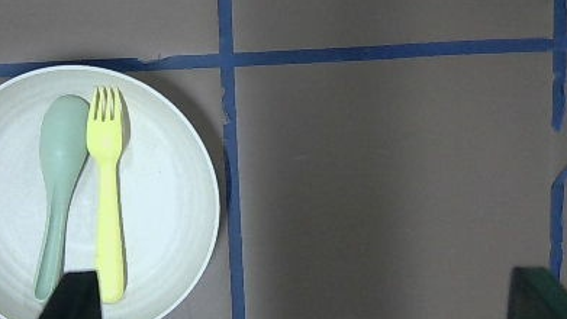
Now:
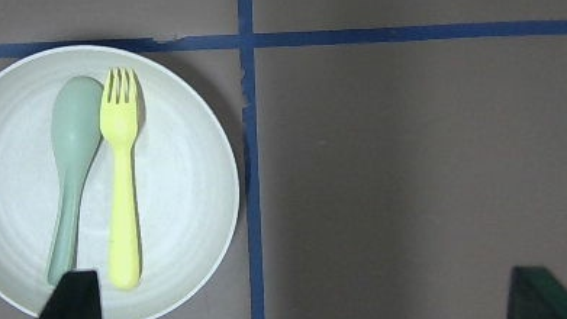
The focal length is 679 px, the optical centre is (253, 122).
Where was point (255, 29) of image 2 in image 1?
[235, 49]
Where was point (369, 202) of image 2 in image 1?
[346, 215]
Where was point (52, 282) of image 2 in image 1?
[41, 294]
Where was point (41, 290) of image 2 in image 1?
[29, 304]
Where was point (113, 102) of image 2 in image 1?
[99, 119]
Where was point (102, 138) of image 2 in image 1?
[88, 155]
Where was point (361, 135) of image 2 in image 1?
[338, 150]
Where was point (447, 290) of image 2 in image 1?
[423, 300]
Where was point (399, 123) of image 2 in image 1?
[374, 139]
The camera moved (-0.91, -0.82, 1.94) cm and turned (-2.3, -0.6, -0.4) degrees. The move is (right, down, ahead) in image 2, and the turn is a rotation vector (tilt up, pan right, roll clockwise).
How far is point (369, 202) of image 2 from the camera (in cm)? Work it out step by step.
Match in image 1: (346, 215)
Lens distortion: small
Without the rotation = (346, 215) rotated by (2.3, 0.6, 0.4) degrees = (352, 188)
Parallax in x = 352 - 369 = -17 px
Pixels from centre = 352 - 253 = 99 px
Depth = (focal length · move right - pixels from centre · move ahead) / parallax = (679 · (-0.91) - 99 · 1.94) / (-17) = (-617.89 - 192.06) / (-17) = -809.95 / (-17) = 47.6 cm
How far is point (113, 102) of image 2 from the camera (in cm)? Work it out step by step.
Match in image 1: (99, 119)
Lens distortion: small
Without the rotation = (99, 119) rotated by (2.3, 0.6, 0.4) degrees = (106, 91)
Parallax in y = 91 - 102 = -11 px
Pixels from centre = 91 - 122 = -31 px
Depth = (focal length · move down - pixels from centre · move ahead) / parallax = (679 · (-0.82) - (-31) · 1.94) / (-11) = (-556.78 - (-60.14)) / (-11) = -496.64 / (-11) = 45.1 cm
